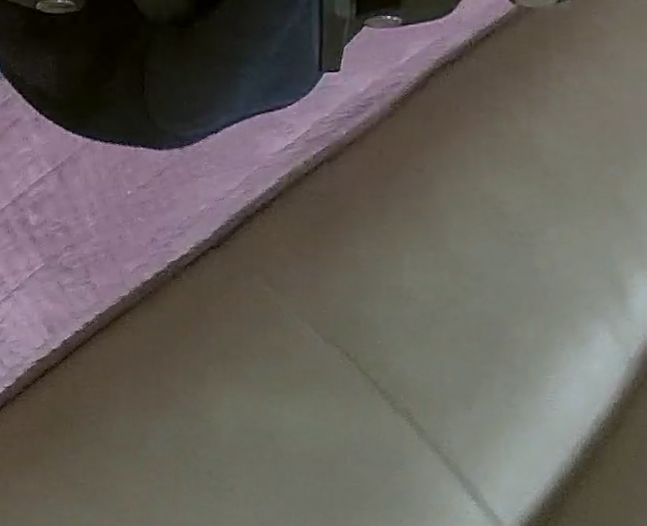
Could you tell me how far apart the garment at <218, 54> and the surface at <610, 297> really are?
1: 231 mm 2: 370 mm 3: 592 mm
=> 3
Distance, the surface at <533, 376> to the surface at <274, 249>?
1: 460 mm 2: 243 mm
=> 2
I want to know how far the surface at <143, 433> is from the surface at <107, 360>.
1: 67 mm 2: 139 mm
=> 1
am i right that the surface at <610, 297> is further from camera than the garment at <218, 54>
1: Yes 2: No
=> 1
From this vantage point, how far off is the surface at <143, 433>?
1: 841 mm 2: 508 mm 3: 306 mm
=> 2
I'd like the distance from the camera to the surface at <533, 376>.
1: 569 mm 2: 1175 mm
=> 1
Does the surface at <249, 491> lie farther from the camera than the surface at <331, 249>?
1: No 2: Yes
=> 1
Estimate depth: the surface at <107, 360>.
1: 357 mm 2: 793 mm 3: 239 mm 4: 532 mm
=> 4
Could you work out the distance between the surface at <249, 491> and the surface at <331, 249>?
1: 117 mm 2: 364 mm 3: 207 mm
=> 3
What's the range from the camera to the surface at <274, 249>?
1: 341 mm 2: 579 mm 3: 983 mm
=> 2
